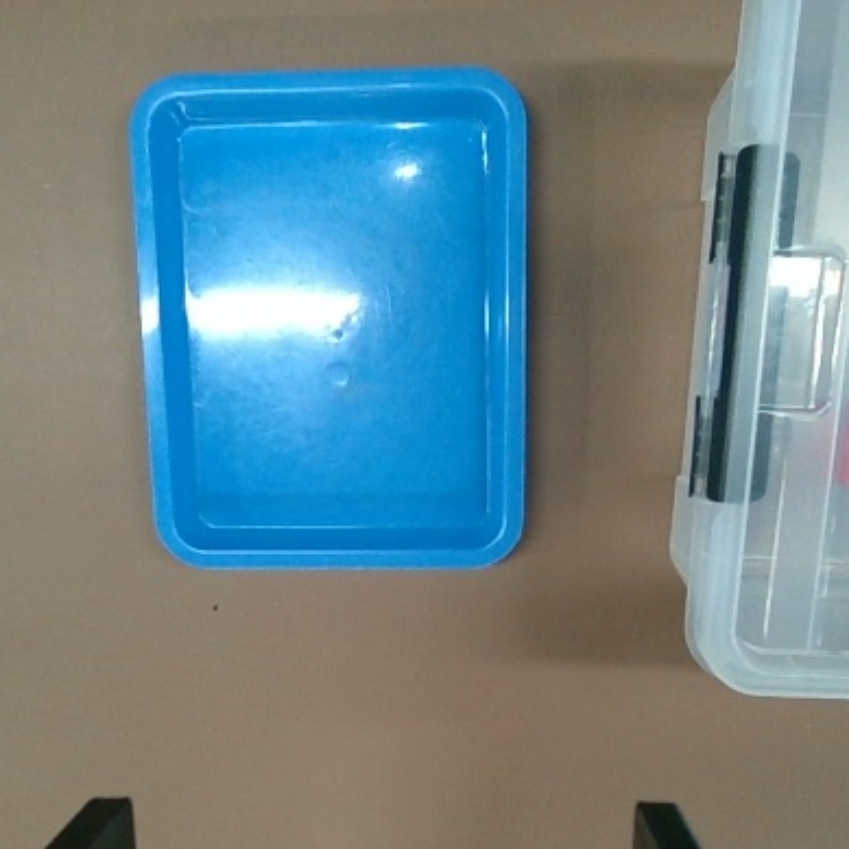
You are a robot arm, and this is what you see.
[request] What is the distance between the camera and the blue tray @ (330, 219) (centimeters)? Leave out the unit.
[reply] 59.1
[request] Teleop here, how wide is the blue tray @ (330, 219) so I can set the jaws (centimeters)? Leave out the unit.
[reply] 26.1
